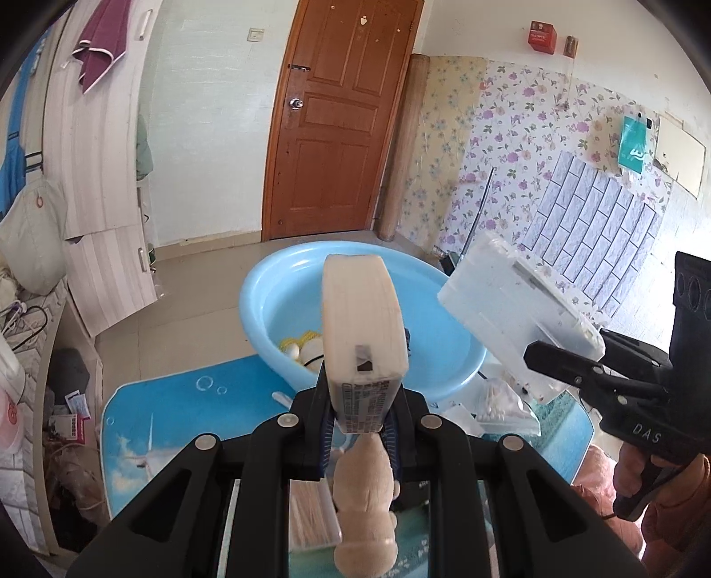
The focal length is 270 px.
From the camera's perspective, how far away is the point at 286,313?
0.309 metres

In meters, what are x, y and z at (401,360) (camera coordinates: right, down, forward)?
(0.011, 0.016, 0.067)

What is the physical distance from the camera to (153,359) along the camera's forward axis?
805mm

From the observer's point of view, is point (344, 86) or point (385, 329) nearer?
point (385, 329)

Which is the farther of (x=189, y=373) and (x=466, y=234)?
(x=466, y=234)

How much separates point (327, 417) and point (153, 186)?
5.059ft

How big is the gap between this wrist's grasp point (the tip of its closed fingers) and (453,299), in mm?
75

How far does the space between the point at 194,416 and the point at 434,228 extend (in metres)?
1.765

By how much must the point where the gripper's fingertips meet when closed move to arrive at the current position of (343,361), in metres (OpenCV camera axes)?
(-0.003, -0.019, -0.063)

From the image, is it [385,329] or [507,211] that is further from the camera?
[507,211]

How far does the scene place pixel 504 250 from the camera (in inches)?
5.48

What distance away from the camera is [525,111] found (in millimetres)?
992

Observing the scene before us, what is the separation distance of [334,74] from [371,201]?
999 mm

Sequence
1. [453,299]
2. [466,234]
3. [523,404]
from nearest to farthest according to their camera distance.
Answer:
[453,299], [523,404], [466,234]

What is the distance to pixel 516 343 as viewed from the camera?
0.141 m

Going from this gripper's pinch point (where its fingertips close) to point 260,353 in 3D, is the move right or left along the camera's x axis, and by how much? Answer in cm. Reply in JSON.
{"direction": "left", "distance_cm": 7.0}

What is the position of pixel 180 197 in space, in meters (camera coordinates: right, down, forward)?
(-0.953, -0.539, 1.174)

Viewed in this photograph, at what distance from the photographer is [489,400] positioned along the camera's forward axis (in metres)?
0.266

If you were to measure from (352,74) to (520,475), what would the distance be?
1851 mm

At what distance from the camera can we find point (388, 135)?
168.3 centimetres

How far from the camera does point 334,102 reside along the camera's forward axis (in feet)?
4.360

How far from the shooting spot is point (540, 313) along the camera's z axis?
5.16 inches

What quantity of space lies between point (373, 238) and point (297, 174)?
76.2 cm

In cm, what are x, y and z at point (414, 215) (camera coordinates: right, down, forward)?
(40.5, -58.0, 184.8)

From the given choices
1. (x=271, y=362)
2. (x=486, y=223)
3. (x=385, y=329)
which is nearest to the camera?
(x=385, y=329)

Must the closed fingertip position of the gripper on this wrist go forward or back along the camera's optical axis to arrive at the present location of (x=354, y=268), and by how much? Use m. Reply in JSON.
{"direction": "back", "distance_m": 0.046}

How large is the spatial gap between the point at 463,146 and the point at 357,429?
5.693 ft
